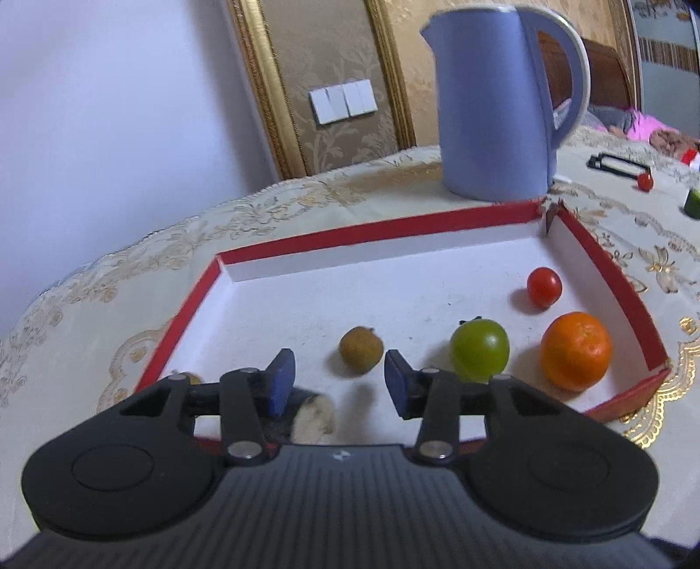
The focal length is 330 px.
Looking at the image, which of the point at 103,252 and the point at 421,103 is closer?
the point at 103,252

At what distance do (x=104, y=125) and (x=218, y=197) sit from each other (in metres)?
0.381

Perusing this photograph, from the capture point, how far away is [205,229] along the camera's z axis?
46.0 cm

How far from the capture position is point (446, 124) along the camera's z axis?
0.340 metres

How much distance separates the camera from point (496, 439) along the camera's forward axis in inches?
2.30

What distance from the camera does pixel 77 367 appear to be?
0.255 meters

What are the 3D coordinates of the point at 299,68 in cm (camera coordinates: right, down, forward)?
(-10.0, -49.9, 66.5)

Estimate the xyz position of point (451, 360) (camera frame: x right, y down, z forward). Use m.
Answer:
(0.059, 0.045, 0.165)

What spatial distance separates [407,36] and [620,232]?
853 millimetres

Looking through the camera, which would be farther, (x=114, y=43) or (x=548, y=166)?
(x=114, y=43)

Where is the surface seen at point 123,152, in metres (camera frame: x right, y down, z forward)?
(-0.546, -0.312, 0.638)

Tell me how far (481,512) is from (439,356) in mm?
152

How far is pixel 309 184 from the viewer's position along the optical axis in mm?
517

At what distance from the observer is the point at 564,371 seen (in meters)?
0.132

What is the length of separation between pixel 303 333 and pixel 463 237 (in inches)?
6.06

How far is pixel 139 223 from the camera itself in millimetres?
729

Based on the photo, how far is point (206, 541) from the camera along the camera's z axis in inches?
1.36

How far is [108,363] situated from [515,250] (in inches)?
15.32

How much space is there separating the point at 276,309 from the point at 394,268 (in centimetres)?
10.2

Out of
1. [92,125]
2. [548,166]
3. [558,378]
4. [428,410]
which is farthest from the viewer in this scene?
[92,125]

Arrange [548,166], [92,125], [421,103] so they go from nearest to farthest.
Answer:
[548,166] → [92,125] → [421,103]

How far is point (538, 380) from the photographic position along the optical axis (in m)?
0.154

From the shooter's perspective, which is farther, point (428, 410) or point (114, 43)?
point (114, 43)
